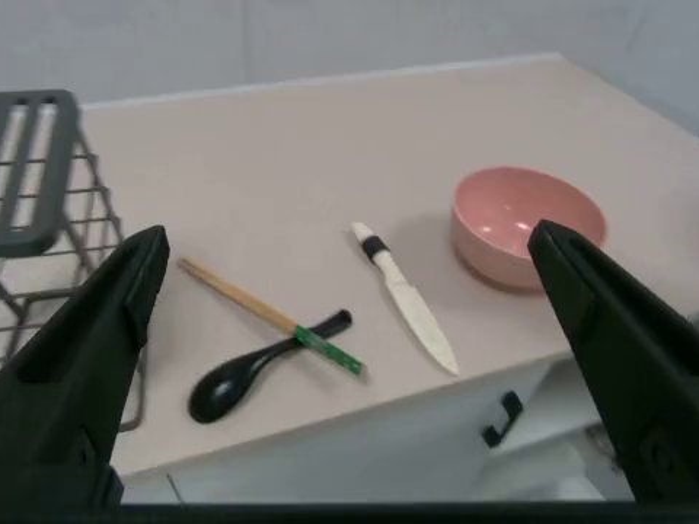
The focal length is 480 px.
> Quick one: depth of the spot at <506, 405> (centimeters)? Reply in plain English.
The camera is separated from the spot at <506, 405> by 53.1 cm.
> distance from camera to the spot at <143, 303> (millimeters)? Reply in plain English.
Measured from the camera, the spot at <143, 303> is 106 mm away.
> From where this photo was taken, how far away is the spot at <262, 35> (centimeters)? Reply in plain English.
The z-distance from the camera to the spot at <262, 35> is 74.6 cm.
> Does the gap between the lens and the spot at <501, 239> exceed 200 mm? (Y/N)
Y.
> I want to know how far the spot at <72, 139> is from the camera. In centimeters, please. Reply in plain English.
In this image, the depth of the spot at <72, 139> is roughly 28.7 cm.
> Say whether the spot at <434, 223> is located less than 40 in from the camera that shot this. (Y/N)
Y.
